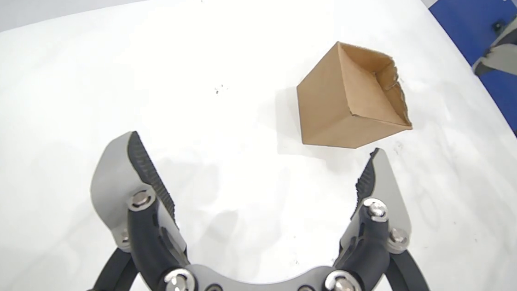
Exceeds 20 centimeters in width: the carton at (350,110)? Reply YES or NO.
NO
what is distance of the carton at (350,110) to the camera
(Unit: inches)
7.6
